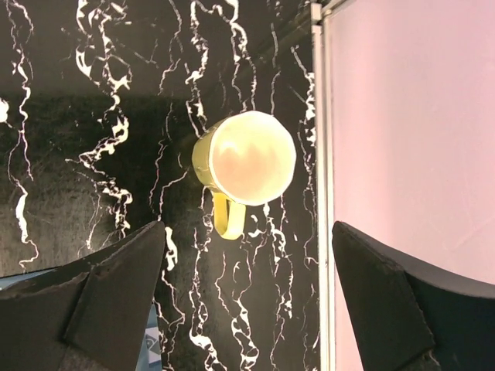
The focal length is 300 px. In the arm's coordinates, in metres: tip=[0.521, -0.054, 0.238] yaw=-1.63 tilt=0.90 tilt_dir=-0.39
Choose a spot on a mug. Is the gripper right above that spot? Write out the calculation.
Mug: pixel (246, 161)
Going straight down, the gripper lands at: (176, 199)
Error right in the picture ≈ 0.071 m
Error up in the picture ≈ 0.043 m
Picture right, in the arm's axes = (cos(yaw), sin(yaw)) = (cos(-1.63), sin(-1.63)) = (-0.059, -0.998)
Picture up, in the arm's axes = (-sin(yaw), cos(yaw)) = (0.998, -0.059)
Move = error right × picture right + error up × picture up = 0.071 × (-0.059, -0.998) + 0.043 × (0.998, -0.059) = (0.039, -0.073) m
Goal = tip + move = (0.521, -0.054) + (0.039, -0.073) = (0.560, -0.127) m
Length of the move = √(0.039² + (-0.073)²) = 0.083 m
Lined up (within 0.02 m)? 0.083 ≥ 0.02, so no
